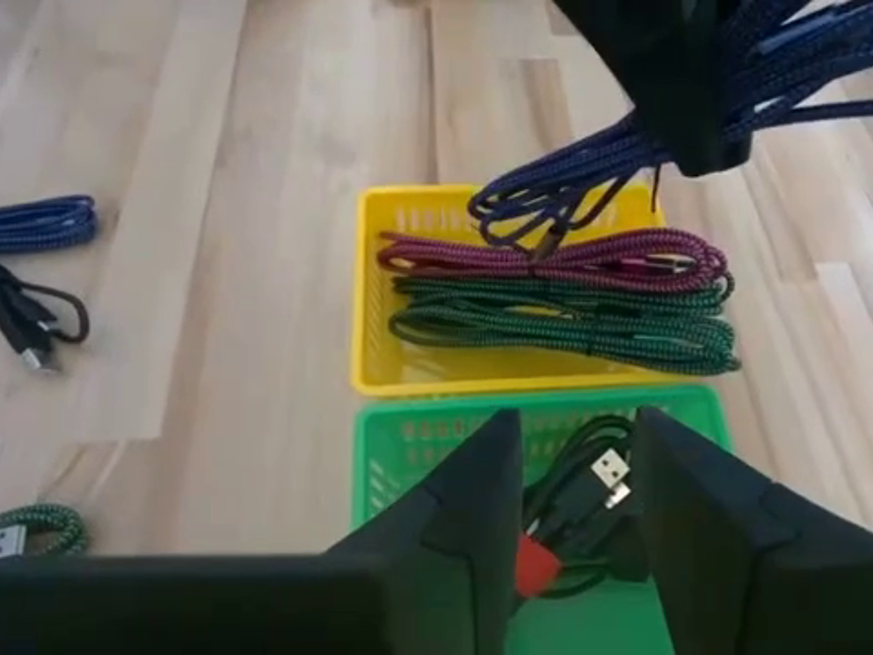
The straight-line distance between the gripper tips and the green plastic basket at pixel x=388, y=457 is 16 cm.
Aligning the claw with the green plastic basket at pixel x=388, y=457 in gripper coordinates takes 7 cm left and 8 cm down.
